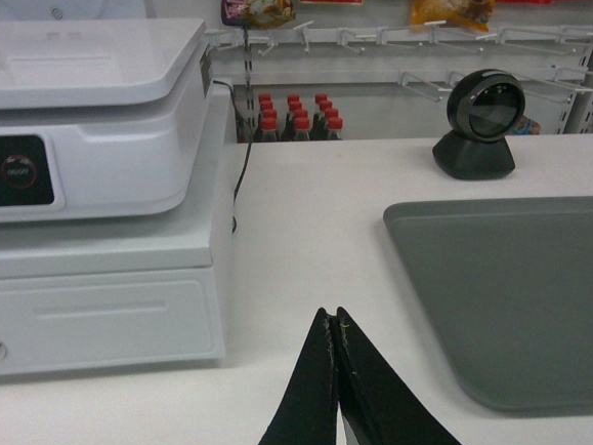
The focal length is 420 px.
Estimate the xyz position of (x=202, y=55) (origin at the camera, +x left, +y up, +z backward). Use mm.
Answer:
(85, 151, -373)

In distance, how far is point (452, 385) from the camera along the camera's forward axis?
0.284 meters

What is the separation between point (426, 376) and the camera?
11.43 inches

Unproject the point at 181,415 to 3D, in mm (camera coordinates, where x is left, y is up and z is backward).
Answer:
(75, -125, -264)

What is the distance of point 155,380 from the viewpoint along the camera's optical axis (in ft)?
0.939

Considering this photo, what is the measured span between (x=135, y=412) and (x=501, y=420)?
0.236 metres

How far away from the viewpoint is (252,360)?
0.303 m

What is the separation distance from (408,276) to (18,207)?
1.005ft

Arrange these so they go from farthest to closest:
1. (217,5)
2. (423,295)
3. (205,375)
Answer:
(217,5), (423,295), (205,375)

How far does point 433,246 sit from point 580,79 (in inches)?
40.42

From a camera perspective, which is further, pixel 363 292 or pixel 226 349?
pixel 363 292

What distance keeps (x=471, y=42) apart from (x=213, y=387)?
42.77 inches

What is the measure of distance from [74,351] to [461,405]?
0.844 ft

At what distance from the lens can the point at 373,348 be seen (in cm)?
8.3

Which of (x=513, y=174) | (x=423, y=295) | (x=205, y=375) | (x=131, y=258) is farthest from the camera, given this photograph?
(x=513, y=174)

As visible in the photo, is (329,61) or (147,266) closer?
(147,266)

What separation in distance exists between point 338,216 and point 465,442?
0.280 metres

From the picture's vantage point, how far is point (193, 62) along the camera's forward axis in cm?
33.1

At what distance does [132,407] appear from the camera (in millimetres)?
268

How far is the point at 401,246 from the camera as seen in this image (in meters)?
0.424

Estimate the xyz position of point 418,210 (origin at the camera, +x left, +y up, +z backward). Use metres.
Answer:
(-0.136, 0.014, -0.467)

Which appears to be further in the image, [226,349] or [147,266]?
[226,349]

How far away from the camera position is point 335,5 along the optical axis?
3.235ft
